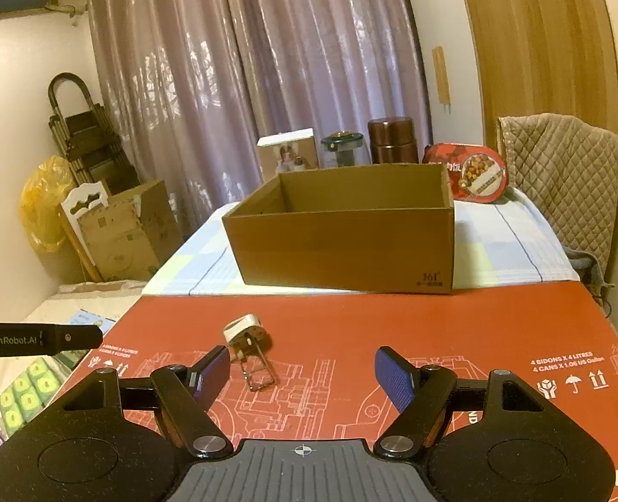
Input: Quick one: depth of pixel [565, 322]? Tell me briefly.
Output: Depth: 30.5cm.
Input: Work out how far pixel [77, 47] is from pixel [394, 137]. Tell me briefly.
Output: The distance is about 219.3cm.
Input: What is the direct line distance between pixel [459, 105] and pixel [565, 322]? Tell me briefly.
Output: Just about 79.1cm.
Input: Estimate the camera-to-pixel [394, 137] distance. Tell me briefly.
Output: Somewhere near 66.0cm.
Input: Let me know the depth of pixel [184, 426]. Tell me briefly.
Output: Approximately 5.9cm.
